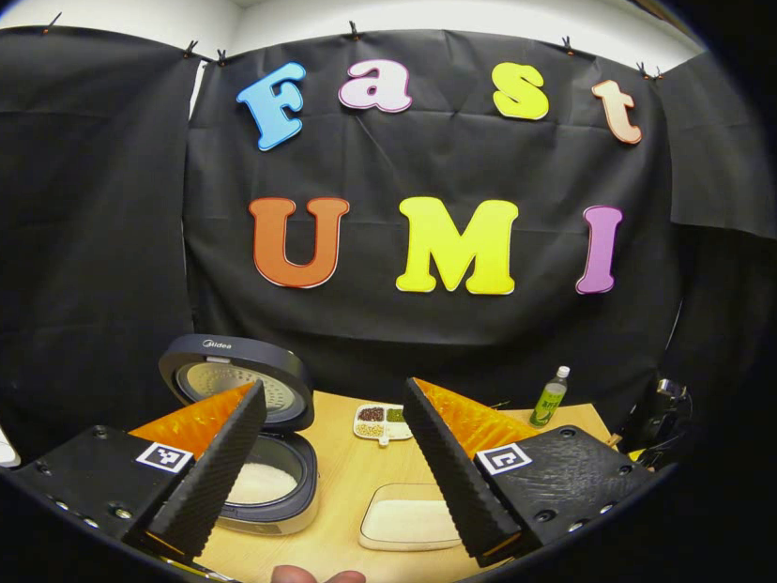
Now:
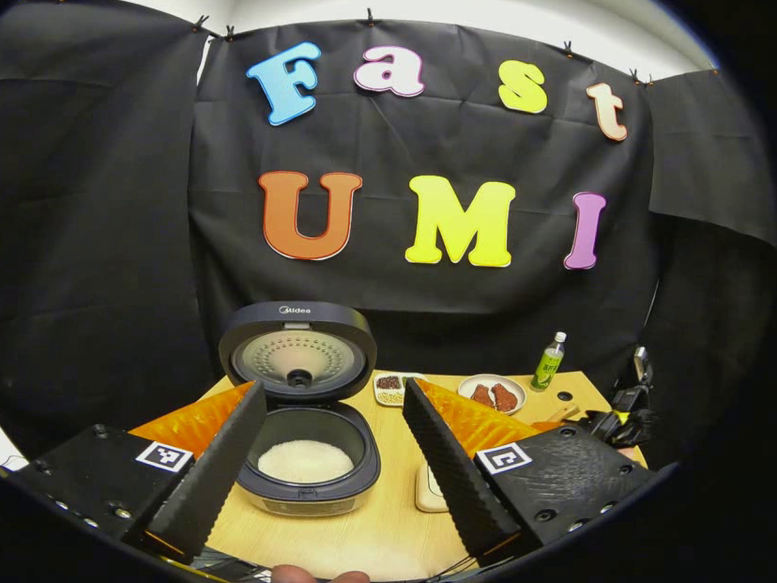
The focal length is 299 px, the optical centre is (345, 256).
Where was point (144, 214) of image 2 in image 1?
[140, 240]
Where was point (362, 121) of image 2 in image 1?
[348, 142]
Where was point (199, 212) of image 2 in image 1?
[194, 239]
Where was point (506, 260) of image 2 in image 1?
[508, 287]
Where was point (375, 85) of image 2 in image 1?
[360, 103]
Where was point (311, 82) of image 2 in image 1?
[296, 103]
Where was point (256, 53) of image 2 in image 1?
[246, 76]
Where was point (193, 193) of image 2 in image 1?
[189, 220]
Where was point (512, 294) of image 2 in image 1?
[517, 322]
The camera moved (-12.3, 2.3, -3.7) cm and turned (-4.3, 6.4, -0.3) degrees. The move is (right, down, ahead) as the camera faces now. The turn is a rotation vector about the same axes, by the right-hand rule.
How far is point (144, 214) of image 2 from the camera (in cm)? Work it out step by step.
Match in image 1: (140, 240)
Lens distortion: too large to triangulate
Estimated depth ≈ 70.2 cm
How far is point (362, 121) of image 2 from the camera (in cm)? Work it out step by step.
Match in image 1: (348, 142)
Lens distortion: too large to triangulate
Estimated depth ≈ 79.9 cm
